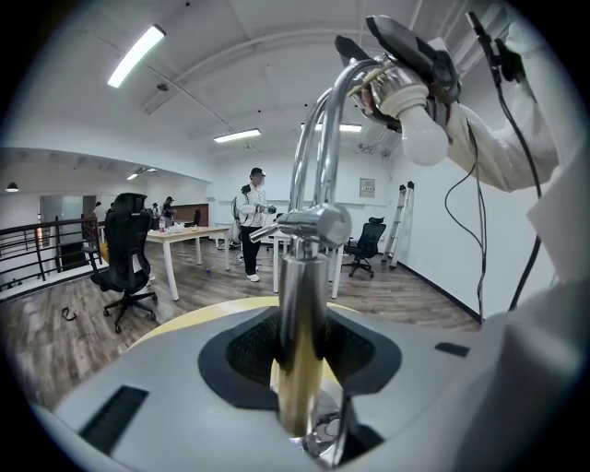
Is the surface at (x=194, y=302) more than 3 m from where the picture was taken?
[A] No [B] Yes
[A]
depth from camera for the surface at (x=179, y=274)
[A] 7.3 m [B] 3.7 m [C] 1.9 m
[C]
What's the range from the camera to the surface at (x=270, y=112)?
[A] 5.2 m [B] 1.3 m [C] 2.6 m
[C]
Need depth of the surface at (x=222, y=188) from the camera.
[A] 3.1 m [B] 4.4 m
[B]
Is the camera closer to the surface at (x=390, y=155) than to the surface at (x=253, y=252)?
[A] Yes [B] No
[B]
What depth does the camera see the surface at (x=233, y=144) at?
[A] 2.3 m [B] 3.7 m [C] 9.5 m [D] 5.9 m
[B]
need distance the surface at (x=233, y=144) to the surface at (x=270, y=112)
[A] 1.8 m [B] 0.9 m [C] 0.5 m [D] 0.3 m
[A]
